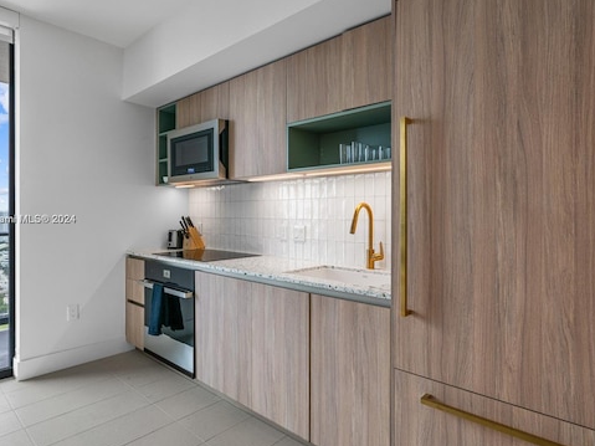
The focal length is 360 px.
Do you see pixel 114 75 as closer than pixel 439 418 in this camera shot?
No

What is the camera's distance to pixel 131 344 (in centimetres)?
330

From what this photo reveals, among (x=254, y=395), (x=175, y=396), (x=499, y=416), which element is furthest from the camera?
(x=175, y=396)

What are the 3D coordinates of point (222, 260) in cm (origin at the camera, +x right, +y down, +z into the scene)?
(-51, 26, 252)

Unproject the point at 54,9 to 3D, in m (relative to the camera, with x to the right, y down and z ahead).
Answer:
(-1.71, -1.51, 2.60)

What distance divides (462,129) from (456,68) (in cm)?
21

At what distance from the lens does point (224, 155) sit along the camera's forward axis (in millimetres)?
2620

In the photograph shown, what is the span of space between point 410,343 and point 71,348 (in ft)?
9.32

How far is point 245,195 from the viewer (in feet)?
9.93

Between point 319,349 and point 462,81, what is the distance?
4.22 feet

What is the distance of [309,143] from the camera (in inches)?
90.1

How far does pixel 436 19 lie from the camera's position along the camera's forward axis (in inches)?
48.0

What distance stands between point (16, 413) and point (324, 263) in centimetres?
210

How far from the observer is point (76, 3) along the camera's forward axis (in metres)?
2.51

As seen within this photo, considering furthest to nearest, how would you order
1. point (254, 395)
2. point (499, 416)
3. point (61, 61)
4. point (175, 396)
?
point (61, 61) → point (175, 396) → point (254, 395) → point (499, 416)

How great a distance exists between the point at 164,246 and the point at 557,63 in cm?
338

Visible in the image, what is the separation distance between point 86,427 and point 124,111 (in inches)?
97.5

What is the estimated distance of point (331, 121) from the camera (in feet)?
6.68

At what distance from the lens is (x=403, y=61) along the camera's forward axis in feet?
4.32

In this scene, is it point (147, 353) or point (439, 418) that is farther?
point (147, 353)

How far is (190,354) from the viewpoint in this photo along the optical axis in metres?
2.54

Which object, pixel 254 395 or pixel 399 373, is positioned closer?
pixel 399 373

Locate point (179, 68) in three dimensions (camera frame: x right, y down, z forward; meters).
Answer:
(-0.81, -1.06, 2.49)
